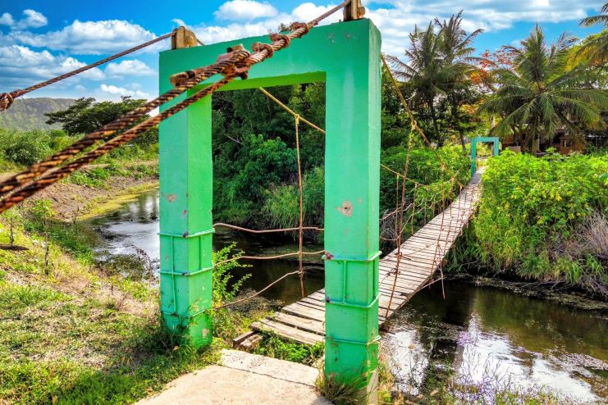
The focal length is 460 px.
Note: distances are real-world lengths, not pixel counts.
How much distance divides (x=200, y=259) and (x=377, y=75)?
51.5 inches

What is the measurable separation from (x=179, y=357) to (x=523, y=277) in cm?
558

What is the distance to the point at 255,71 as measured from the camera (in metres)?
2.21

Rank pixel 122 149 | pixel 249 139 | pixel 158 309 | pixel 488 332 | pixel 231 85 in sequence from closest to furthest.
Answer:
pixel 231 85, pixel 158 309, pixel 488 332, pixel 249 139, pixel 122 149

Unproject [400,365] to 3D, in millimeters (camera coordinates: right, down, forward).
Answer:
(815, 1371, 3834)

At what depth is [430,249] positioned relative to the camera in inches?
211

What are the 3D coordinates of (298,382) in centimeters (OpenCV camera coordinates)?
(-3, 85, 215)

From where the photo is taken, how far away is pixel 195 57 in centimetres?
232

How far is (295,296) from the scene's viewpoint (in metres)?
5.70

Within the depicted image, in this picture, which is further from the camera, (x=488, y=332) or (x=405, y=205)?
(x=405, y=205)

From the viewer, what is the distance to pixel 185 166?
2334mm

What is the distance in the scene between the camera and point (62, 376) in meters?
2.12

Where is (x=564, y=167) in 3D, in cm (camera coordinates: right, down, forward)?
(385, -52, 674)

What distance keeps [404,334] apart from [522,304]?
1.95m

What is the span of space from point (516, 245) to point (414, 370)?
3.66 m

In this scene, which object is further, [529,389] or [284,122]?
[284,122]

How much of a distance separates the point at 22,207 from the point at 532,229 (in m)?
9.08

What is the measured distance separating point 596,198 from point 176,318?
6.29 metres

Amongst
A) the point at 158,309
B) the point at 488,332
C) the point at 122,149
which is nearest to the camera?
the point at 158,309

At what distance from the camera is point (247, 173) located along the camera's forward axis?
11102mm

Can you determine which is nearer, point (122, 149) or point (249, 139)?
point (249, 139)

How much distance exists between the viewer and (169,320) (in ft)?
8.02

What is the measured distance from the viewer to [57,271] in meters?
4.77
